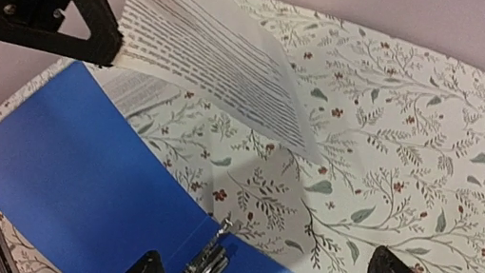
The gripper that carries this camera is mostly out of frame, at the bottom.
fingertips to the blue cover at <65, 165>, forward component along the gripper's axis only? The blue cover at <65, 165>: 15.2 cm.
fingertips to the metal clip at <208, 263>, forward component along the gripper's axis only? The metal clip at <208, 263>: 14.9 cm.
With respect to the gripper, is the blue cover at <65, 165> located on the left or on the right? Left, that's it.
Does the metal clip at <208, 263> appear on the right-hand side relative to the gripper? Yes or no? No.
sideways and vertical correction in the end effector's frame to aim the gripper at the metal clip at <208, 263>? To line the gripper up with the metal clip at <208, 263> in its own frame, it should move 5.7 cm left and 20.2 cm down.
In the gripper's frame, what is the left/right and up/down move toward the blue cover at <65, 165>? The gripper should go 18.6 cm left and 8.0 cm down.
